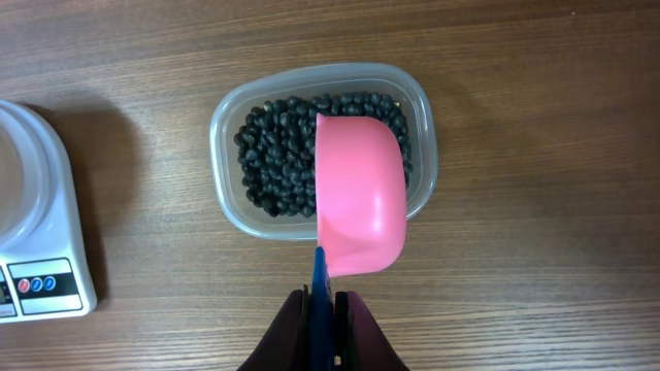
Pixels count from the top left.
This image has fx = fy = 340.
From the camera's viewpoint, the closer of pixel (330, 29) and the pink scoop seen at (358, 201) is the pink scoop seen at (358, 201).
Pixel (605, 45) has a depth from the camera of 28.4 centimetres.
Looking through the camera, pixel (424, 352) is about 31.4 centimetres away.
